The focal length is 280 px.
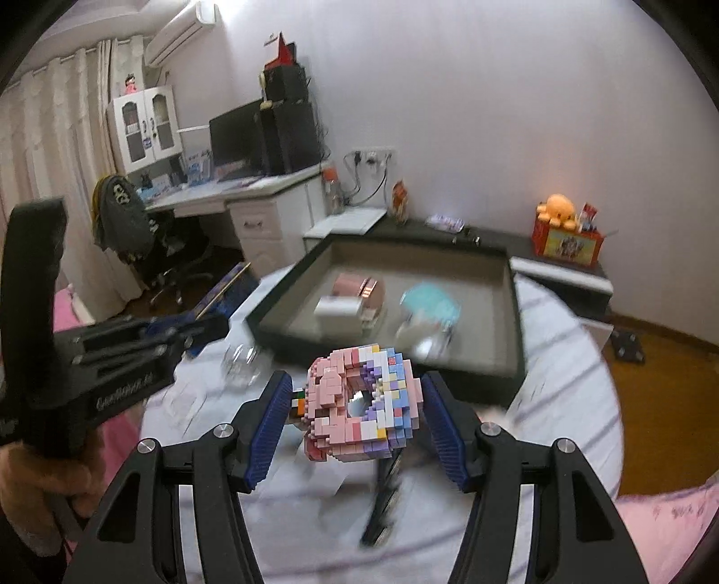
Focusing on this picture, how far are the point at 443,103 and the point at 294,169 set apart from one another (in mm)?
795

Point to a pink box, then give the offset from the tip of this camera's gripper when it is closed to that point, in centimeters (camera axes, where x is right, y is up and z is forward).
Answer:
(359, 287), offset (0.5, 6.1, 19.1)

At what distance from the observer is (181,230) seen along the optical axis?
1.591 m

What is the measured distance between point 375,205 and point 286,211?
53.5cm

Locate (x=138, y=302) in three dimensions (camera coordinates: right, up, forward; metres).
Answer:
(-1.870, 0.051, 1.865)

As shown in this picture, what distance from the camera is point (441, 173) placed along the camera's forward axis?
121.3 centimetres

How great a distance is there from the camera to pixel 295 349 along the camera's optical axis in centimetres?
27.0

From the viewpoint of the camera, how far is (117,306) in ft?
5.731

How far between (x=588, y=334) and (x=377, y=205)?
1.357m

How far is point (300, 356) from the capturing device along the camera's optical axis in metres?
0.274

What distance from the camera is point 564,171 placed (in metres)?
0.910

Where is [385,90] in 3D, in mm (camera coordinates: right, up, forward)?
(155, 1072, 1043)

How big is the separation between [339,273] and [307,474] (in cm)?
30.9

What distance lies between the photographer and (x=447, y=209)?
4.316 ft

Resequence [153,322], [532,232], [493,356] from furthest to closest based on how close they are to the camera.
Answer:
[532,232]
[493,356]
[153,322]

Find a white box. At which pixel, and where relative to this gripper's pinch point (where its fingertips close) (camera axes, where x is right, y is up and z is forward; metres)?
(339, 315), offset (-0.018, 0.029, 0.170)

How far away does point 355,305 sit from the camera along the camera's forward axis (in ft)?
0.987

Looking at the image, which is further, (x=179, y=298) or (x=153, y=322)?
(x=179, y=298)

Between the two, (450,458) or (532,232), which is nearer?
(450,458)
